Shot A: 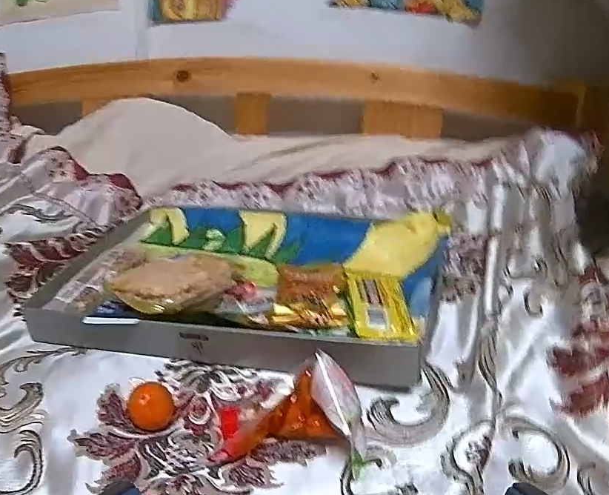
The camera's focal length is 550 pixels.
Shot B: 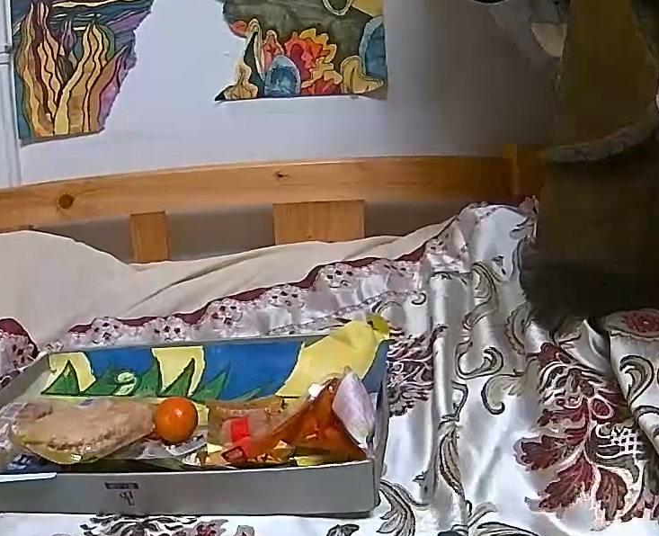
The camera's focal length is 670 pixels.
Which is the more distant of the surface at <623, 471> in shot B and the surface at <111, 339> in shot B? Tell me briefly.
I'd go with the surface at <111, 339> in shot B.
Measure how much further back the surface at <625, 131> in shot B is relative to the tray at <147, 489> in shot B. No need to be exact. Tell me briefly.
Something like 65 mm.
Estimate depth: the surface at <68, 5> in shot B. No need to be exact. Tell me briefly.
Estimated at 853 mm.
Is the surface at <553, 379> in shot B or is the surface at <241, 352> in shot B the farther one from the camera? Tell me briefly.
The surface at <241, 352> in shot B, I'd say.
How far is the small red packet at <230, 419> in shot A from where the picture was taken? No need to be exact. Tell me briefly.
Depth: 366 mm.
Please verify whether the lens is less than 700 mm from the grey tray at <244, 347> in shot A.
Yes.
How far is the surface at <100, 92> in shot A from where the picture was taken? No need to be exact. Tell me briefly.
About 834 mm from the camera.
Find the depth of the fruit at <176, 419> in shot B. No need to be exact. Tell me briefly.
The camera is 482 mm from the fruit at <176, 419> in shot B.
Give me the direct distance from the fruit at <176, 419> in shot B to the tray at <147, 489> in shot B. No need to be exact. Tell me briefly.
80 mm or so.
